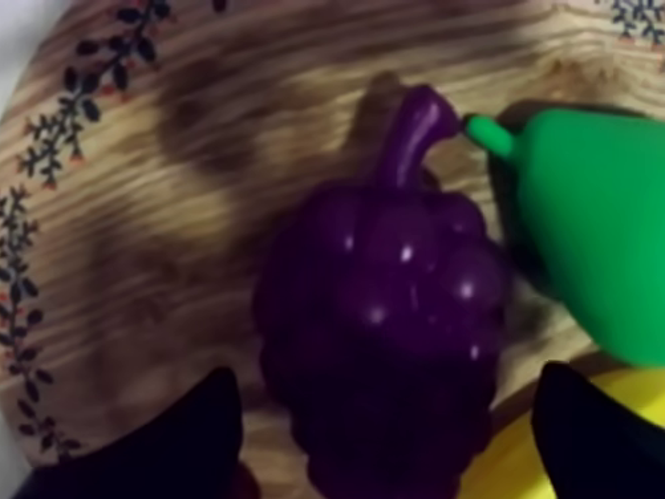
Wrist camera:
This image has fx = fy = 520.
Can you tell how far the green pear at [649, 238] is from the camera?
0.110 m.
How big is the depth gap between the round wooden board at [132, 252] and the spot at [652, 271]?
0.054 m.
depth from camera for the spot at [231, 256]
0.166 m.
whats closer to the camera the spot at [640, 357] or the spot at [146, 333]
The spot at [640, 357].
